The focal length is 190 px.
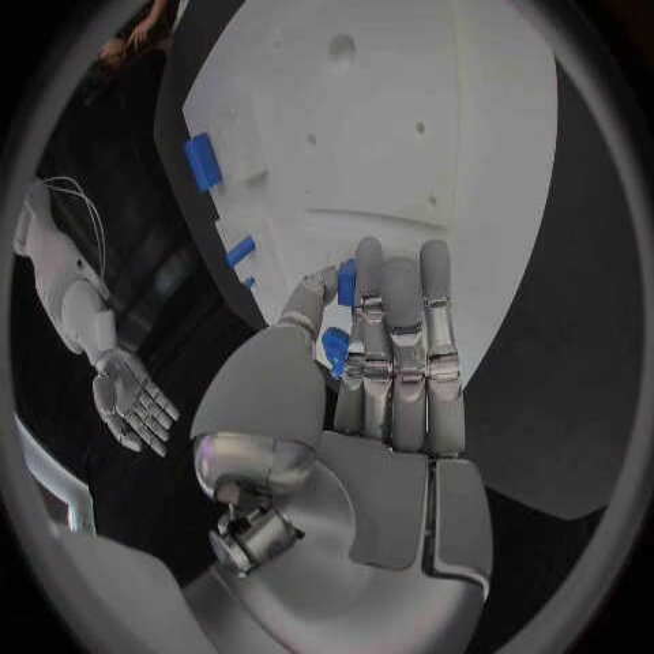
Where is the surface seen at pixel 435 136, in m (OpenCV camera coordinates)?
(0.050, -0.072, 0.063)

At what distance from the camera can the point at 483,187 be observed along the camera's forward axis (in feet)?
0.216

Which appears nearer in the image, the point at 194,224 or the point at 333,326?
the point at 333,326

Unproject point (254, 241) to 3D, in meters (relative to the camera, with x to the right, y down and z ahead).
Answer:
(-0.097, -0.086, 0.217)

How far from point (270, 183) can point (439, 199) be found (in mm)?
151

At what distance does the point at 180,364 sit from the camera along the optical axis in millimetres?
966

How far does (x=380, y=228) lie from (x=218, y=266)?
502 millimetres

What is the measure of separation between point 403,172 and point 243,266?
27.5cm

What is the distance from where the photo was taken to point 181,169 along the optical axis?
10.94 inches

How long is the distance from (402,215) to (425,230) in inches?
0.69

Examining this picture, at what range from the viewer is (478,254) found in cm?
8.6

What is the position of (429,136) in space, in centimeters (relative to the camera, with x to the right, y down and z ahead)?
(4.8, -7.3, 6.4)

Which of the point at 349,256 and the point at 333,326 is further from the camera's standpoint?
the point at 333,326

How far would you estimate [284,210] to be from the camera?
0.169 m

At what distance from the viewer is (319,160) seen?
0.353ft

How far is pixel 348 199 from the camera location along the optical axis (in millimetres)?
114

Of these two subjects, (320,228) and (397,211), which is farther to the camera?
(320,228)

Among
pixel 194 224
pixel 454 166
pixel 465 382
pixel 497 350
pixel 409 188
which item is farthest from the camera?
pixel 194 224

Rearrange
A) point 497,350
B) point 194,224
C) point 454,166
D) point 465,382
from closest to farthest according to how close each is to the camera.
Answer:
point 454,166
point 497,350
point 465,382
point 194,224

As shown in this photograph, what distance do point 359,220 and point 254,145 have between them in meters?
0.111

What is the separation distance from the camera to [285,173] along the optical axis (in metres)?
0.140

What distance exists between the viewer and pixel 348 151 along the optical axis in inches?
3.68

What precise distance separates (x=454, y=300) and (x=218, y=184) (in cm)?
30.7
